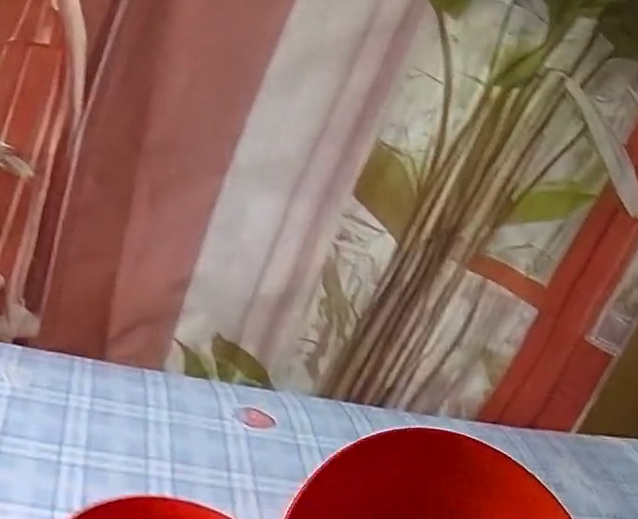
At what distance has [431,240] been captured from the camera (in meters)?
0.566

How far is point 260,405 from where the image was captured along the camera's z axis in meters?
0.479

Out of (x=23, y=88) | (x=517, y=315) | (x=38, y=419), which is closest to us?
(x=38, y=419)

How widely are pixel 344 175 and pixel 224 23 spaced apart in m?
0.149

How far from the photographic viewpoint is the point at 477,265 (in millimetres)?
578

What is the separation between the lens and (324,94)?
0.513 m

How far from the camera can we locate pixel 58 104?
1.638ft

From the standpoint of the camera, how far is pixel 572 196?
55.6cm

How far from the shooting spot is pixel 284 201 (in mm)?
547

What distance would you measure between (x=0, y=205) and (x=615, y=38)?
0.503 metres

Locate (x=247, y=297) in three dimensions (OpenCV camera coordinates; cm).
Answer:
(-6.0, 3.1, 58.0)

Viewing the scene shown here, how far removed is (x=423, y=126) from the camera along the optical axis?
0.527 meters

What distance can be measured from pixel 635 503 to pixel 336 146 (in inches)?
15.25

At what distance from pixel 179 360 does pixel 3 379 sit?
0.704 ft

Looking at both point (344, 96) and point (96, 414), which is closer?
point (96, 414)

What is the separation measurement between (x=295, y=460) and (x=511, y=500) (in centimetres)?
25.1

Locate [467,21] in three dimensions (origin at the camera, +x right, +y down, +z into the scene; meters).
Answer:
(0.109, -0.182, 0.496)

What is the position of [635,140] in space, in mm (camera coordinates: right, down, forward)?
(261, -109, 539)

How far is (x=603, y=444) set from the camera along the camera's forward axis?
614 mm

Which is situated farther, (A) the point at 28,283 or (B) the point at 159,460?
(A) the point at 28,283

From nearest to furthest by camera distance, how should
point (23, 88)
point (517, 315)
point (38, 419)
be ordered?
1. point (38, 419)
2. point (23, 88)
3. point (517, 315)

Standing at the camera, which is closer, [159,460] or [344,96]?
[159,460]

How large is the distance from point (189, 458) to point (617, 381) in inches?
17.63
